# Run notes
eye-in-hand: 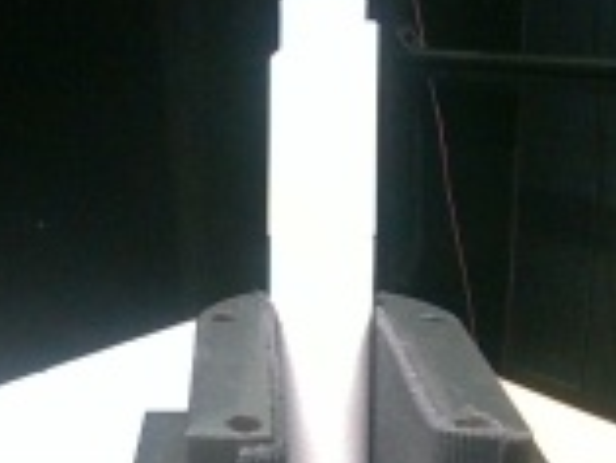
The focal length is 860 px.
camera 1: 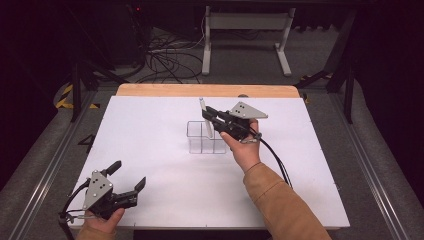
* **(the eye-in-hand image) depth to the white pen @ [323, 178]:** 0.10 m
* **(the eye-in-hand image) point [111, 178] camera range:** 1.23 m
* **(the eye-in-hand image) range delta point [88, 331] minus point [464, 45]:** -0.39 m
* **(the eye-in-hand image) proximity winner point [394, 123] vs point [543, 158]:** point [394, 123]
